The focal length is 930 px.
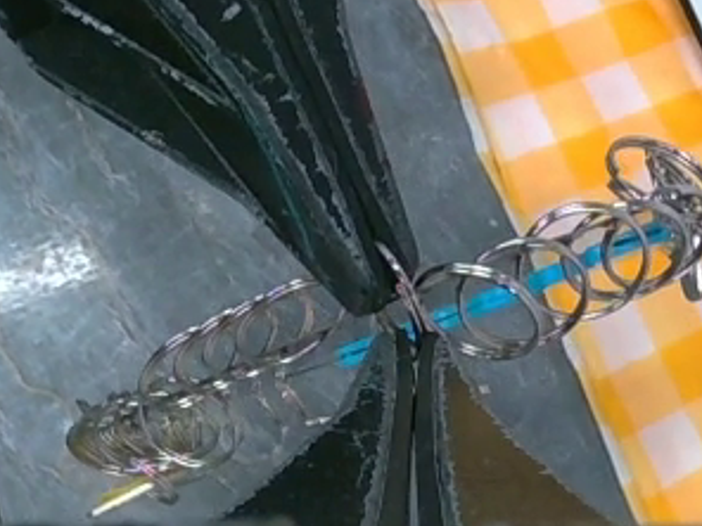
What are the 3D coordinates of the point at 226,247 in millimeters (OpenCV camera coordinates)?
(-49, -7, 379)

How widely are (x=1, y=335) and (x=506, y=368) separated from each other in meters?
0.198

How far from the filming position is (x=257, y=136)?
14.1 centimetres

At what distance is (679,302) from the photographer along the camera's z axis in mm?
390

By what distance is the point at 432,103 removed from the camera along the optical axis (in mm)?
402

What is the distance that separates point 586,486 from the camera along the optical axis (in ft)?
1.230

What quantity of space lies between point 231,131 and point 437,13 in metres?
0.274

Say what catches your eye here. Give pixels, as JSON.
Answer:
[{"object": "ring string", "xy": [506, 306]}, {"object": "tag", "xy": [575, 271]}]

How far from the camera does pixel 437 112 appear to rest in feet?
1.318

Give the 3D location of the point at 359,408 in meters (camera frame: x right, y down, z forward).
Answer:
(0.001, 0.018, 0.114)

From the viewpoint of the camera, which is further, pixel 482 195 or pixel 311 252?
pixel 482 195

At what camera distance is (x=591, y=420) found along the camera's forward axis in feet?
1.248

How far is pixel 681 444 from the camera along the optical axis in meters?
0.376

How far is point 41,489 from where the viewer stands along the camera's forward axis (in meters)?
0.353

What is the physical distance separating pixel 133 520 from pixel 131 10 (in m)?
0.255

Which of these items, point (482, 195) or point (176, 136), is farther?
point (482, 195)

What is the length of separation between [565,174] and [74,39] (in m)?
0.273

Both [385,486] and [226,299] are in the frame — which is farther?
[226,299]
